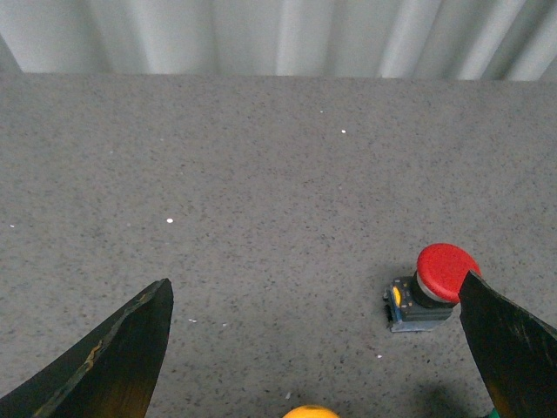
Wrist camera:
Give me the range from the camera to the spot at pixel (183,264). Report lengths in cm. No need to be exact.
Around 28 centimeters.
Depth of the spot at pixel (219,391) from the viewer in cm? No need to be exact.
Around 22 centimeters.
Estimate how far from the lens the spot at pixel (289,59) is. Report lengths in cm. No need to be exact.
Around 44 centimeters.
